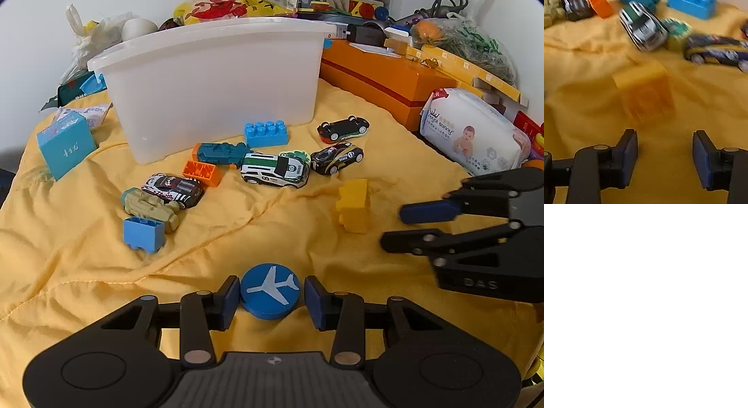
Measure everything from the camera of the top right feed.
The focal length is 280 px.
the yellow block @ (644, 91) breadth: 31 mm.
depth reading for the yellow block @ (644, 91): 161 mm.
